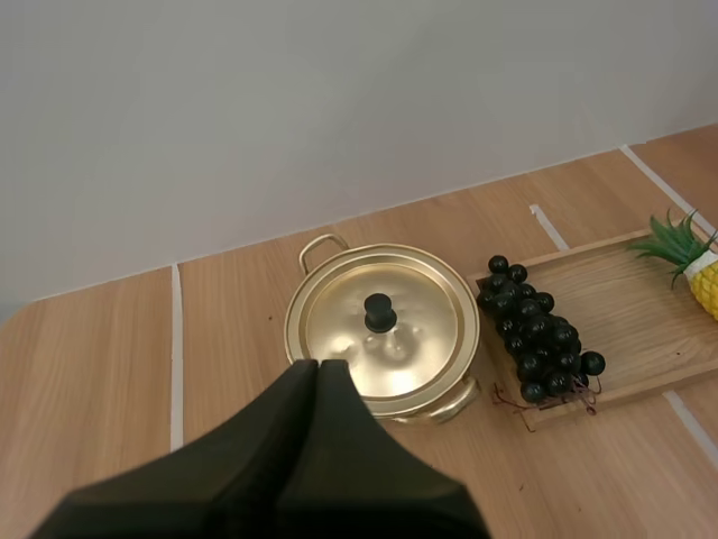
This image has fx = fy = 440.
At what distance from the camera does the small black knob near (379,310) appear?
0.347 m
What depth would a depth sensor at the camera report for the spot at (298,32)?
0.364 m
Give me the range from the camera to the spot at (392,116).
0.462 m
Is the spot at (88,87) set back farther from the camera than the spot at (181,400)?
No
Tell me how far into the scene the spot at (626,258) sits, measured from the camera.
0.451 m
